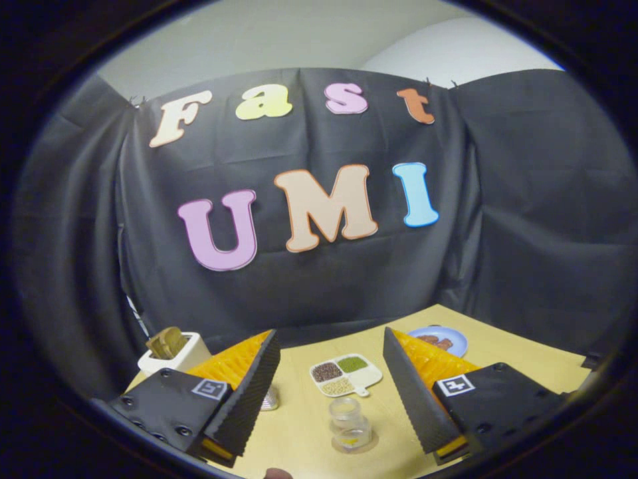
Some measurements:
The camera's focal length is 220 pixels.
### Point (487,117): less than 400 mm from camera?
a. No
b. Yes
a

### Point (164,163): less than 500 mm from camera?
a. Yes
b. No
b

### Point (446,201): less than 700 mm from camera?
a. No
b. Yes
a

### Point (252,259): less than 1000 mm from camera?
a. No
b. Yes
b

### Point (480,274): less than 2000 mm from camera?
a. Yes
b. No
a

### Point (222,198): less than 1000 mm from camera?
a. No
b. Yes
b

